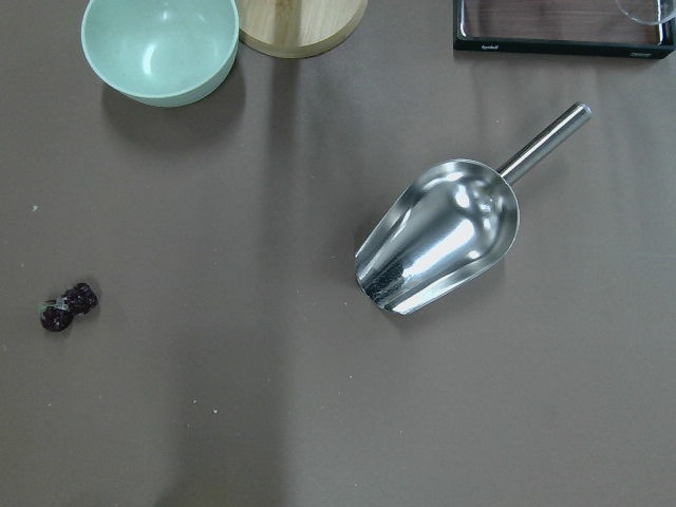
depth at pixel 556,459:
410 millimeters
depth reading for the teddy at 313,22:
not visible
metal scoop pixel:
444,238
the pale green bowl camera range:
466 millimeters
